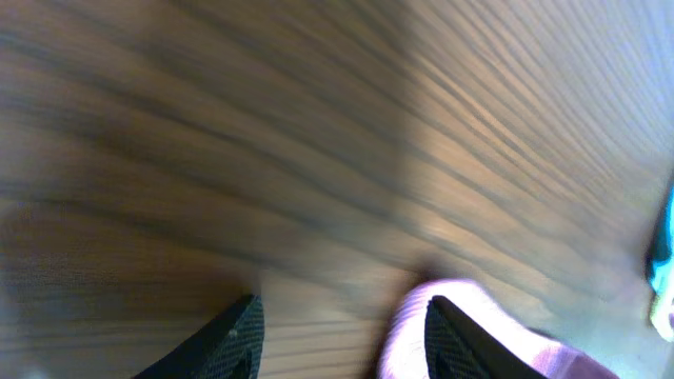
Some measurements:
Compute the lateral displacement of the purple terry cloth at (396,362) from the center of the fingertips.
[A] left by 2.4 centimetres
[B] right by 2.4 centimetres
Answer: B
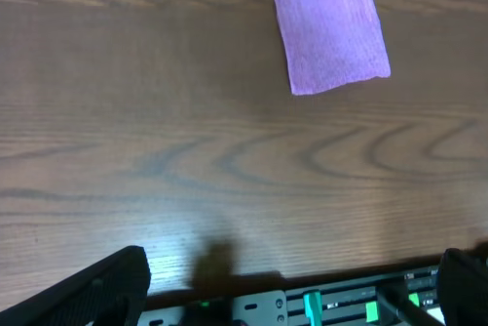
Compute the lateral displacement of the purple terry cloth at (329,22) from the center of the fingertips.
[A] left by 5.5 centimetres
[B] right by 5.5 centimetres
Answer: B
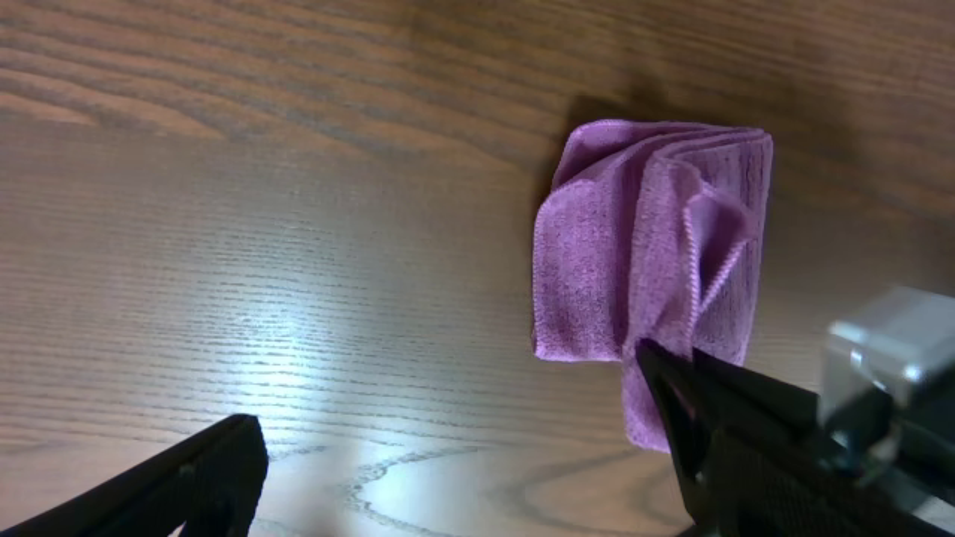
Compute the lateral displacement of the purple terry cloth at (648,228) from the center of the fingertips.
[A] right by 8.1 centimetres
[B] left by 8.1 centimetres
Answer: A
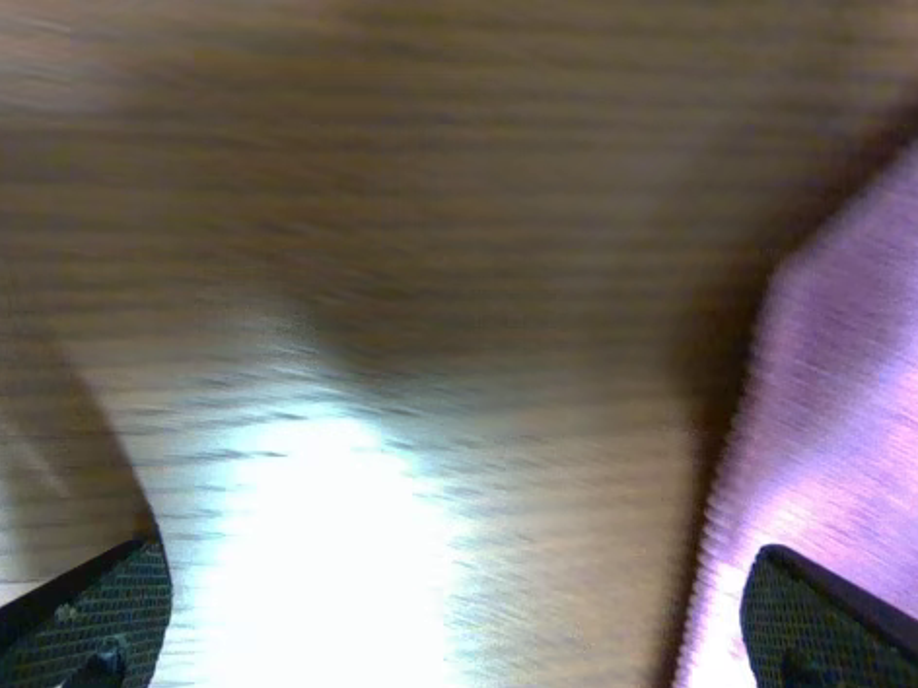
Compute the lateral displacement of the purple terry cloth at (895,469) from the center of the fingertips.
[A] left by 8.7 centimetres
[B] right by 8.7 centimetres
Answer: B
